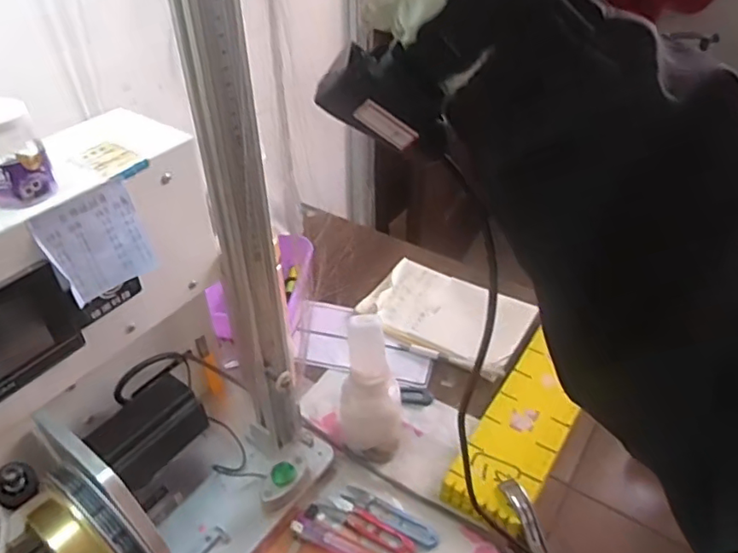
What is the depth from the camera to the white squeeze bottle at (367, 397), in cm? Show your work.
Opposite edges: (370, 313), (370, 460)
Physical size across the line of sight ≈ 14.8 cm
Apparent size = 460 − 313 = 147 px
Focal length ≈ 570 px
Distance = focal length × physical size ÷ apparent size = 570 × 14.8 ÷ 147 = 57.4 cm
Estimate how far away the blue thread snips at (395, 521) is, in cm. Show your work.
Opposite edges: (345, 487), (437, 545)
Physical size across the line of sight ≈ 10.7 cm
Apparent size = √((437 − 345)² + (545 − 487)²) = 109 px
Distance = focal length × physical size ÷ apparent size = 570 × 10.7 ÷ 109 = 56.0 cm
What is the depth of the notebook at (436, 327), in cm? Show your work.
Opposite edges: (377, 285), (521, 345)
Physical size across the line of sight ≈ 20.9 cm
Apparent size = √((521 − 377)² + (345 − 285)²) = 156 px
Distance = focal length × physical size ÷ apparent size = 570 × 20.9 ÷ 156 = 76.4 cm
